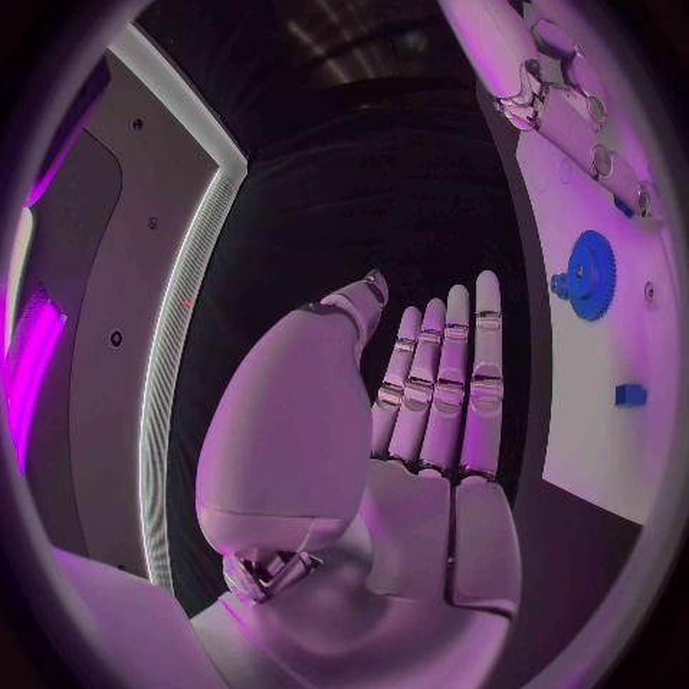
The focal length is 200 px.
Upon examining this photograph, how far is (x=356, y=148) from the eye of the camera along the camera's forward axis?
0.814m

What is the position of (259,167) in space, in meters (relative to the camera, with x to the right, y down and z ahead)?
(-0.639, -1.063, 1.159)

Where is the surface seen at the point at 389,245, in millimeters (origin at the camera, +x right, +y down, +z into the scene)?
(150, -268, 618)

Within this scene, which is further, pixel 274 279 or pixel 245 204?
pixel 245 204

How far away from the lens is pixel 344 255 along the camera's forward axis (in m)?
0.672

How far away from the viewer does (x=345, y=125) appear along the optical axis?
869 mm

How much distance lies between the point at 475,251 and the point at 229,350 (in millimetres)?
991

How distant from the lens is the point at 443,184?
590 mm

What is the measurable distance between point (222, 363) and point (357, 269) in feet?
2.191

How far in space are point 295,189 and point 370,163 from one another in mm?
403

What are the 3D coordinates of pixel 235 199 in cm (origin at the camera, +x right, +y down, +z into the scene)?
(-81.7, -86.8, 117.4)

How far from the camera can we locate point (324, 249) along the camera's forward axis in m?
0.712

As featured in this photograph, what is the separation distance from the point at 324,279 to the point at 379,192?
1.214ft

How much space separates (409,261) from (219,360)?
0.854 meters

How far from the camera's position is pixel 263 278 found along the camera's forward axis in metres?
0.799

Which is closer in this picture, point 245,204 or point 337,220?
point 337,220

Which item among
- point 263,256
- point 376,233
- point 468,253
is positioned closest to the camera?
point 468,253

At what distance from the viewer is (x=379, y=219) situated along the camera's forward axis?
0.656 meters

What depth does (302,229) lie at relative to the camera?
2.576ft

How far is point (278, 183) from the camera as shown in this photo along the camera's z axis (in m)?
0.983

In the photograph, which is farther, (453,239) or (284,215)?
(284,215)

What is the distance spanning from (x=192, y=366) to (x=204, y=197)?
90.6 cm

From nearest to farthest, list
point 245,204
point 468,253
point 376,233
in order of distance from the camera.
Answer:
point 468,253 < point 376,233 < point 245,204
